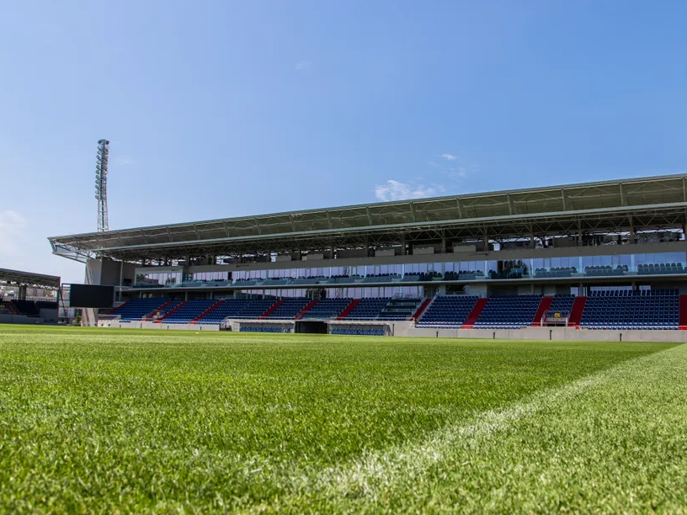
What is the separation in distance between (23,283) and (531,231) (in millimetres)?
53454

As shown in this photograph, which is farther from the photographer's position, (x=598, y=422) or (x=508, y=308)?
(x=508, y=308)

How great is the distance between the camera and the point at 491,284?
37.6 m

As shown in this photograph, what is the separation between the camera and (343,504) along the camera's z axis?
1.20 m

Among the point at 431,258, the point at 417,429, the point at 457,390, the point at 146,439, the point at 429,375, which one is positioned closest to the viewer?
the point at 146,439

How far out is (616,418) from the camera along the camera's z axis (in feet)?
7.55

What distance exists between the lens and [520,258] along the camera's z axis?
36050 mm

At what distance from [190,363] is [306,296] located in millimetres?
39799

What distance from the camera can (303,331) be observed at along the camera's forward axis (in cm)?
4033

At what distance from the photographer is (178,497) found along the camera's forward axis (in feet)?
4.00

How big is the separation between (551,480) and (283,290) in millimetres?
44995

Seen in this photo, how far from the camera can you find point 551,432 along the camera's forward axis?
1.97 meters

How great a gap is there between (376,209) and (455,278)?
26.3ft

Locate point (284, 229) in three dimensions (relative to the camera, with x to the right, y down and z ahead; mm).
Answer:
(-4950, -2379, 42614)

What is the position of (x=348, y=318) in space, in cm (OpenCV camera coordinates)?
(41, 479, 3941)

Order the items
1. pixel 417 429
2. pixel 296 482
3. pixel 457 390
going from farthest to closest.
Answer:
pixel 457 390
pixel 417 429
pixel 296 482

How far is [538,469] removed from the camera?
1459 millimetres

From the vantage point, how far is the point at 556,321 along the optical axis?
31.8 m

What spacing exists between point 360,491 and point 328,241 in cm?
4292

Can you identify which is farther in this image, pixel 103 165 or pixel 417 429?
pixel 103 165

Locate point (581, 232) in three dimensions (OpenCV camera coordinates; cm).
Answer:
(1716, -178, 3512)

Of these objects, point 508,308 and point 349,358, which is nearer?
point 349,358

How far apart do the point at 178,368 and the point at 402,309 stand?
34740 millimetres
